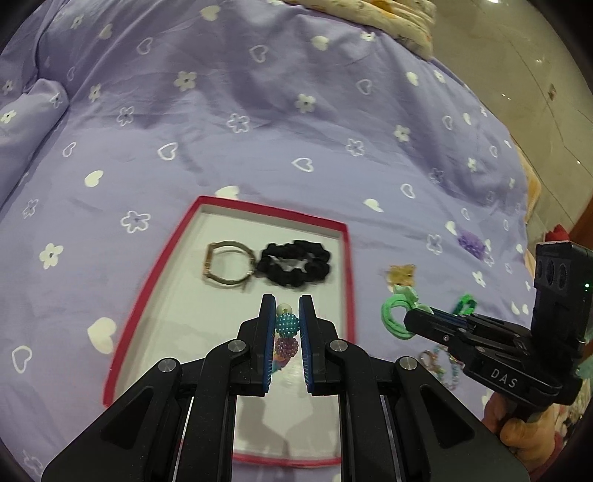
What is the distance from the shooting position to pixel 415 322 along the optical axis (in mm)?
147

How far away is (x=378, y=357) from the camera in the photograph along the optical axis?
0.217 meters

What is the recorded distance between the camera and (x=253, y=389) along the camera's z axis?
0.065m

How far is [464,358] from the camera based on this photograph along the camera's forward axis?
0.101 m

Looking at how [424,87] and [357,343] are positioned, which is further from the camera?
[424,87]

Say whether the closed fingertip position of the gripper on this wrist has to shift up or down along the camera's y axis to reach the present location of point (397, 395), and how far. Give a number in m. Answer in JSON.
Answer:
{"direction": "down", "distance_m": 0.017}

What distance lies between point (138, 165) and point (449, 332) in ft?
1.476

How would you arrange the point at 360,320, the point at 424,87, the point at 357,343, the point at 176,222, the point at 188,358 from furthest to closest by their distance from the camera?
1. the point at 424,87
2. the point at 176,222
3. the point at 360,320
4. the point at 357,343
5. the point at 188,358

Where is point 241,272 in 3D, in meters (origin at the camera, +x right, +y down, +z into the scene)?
(-0.052, 0.033, 0.261)

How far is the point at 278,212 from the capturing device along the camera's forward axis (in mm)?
309

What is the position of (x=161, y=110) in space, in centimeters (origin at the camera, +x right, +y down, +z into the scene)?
(-23.2, -24.9, 32.7)

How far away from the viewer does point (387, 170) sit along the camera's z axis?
449mm

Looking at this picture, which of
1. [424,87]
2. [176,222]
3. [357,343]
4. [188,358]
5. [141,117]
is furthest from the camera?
[424,87]

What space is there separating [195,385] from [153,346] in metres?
0.159

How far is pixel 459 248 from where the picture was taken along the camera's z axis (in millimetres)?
367

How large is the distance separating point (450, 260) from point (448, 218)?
0.486 ft

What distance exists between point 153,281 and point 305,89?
0.425m

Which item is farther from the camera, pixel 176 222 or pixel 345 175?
pixel 345 175

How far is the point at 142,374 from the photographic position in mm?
157

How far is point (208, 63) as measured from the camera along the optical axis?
0.306 m

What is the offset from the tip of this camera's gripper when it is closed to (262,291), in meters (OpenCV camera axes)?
(-0.026, 0.018, 0.120)

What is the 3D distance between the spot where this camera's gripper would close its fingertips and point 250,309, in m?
0.114

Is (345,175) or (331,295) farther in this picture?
(345,175)

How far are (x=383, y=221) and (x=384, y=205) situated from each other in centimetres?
4.5

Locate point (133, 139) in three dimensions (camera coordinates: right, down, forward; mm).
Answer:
(-280, -191, 320)

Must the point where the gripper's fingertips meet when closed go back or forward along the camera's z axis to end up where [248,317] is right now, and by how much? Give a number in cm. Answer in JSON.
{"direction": "forward", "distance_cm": 9.6}

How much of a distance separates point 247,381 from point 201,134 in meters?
0.394
